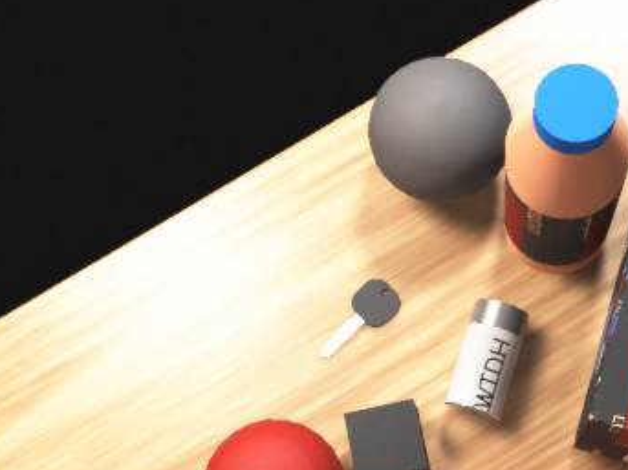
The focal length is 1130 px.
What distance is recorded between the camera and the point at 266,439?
47.3cm

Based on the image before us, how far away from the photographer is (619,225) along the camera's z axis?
0.528 meters

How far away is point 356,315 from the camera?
533mm

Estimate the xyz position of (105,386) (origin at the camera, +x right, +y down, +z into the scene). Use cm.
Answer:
(-9.8, 7.2, 54.5)

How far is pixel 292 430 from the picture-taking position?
47.9cm

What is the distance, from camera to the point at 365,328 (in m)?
0.533

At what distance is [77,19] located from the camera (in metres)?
0.971

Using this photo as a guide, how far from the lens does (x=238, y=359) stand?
53.8cm

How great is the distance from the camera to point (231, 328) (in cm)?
54.3

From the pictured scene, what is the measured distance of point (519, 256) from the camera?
52.7 centimetres
